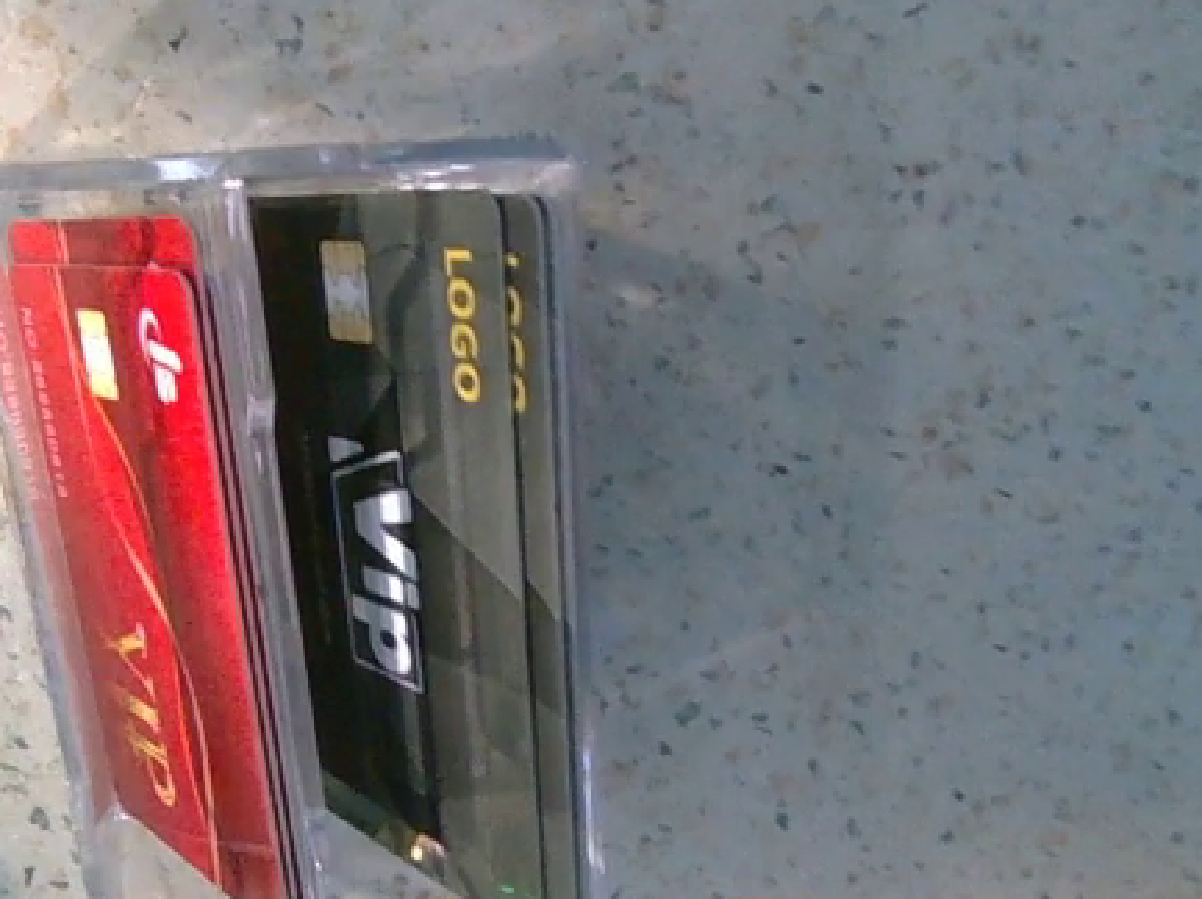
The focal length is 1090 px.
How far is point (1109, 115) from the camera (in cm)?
15.9
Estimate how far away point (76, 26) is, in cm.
14.8
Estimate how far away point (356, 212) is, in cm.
11.1
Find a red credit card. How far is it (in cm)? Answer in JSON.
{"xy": [109, 389], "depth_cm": 13.4}
